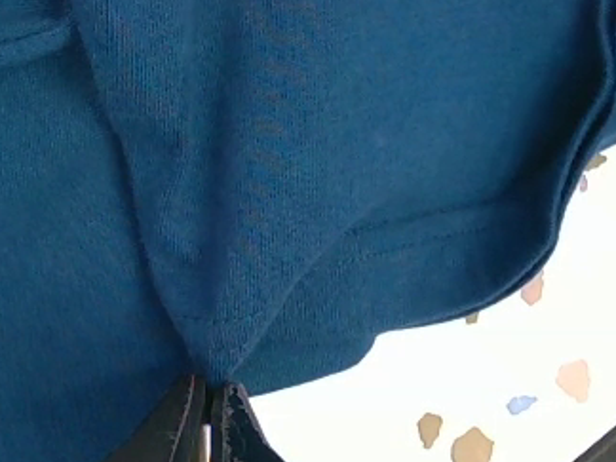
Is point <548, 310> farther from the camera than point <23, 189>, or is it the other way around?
Point <548, 310>.

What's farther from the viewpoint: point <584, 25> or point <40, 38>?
Point <584, 25>.

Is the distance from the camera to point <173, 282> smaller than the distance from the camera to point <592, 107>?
Yep.

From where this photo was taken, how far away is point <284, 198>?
About 13.3 cm.

